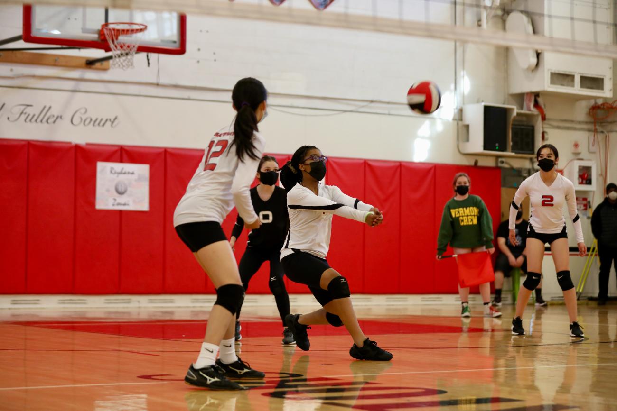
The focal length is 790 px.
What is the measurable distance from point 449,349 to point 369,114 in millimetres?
9427

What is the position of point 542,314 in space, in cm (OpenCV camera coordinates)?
(358, 167, 1213)

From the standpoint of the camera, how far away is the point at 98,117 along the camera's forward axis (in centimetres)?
1341

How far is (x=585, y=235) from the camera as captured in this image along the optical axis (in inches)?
699

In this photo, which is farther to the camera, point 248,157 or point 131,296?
point 131,296

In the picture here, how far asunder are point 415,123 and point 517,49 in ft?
8.83

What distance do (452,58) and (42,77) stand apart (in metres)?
8.23

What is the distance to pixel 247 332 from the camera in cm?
852

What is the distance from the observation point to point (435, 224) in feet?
52.7

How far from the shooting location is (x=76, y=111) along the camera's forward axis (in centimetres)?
1325

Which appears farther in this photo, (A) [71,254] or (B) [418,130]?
(B) [418,130]

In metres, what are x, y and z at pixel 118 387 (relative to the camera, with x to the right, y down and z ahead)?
(-1.02, 0.98, 4.26)

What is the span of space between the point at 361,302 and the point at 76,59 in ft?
22.5

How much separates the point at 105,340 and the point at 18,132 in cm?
676

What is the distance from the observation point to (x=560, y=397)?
13.3ft

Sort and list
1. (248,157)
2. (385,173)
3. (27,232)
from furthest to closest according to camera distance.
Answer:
(385,173)
(27,232)
(248,157)

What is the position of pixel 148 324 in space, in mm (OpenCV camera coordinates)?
(-1918, 1432, 9477)

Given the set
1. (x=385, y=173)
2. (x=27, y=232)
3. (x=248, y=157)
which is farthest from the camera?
(x=385, y=173)

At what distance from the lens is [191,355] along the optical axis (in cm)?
608

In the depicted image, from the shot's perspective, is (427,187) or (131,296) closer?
(131,296)

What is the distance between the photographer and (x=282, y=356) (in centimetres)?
605

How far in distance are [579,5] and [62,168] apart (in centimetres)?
1111

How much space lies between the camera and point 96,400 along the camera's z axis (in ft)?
12.6
